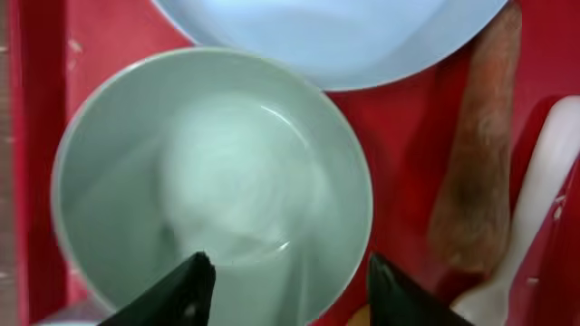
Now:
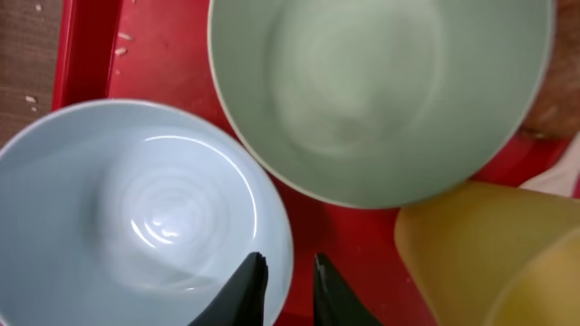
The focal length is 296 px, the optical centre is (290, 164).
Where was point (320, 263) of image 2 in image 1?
on the gripper
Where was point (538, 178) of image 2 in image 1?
[470, 295]
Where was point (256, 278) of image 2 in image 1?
on the gripper
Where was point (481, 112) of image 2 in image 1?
hidden
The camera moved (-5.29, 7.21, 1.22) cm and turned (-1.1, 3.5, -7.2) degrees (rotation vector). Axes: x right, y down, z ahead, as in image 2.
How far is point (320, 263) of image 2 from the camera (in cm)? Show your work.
Same point in image 1: it moves with the camera, so can't triangulate
Estimated depth ≈ 8.4 cm
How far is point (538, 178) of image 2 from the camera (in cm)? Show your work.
Same point in image 1: (470, 295)
Lens distortion: small
Without the rotation = (470, 295) rotated by (1.1, -3.5, 7.2) degrees = (428, 304)
Shift in y = 304 - 178 = 126 px
Pixels from centre = 304 - 164 = 140 px
Depth = (focal length * move down - pixels from centre * move ahead) / shift = (296 * 7.21 - 140 * 1.22) / 126 = (2134.16 - 170.8) / 126 = 1963.36 / 126 = 15.6 cm
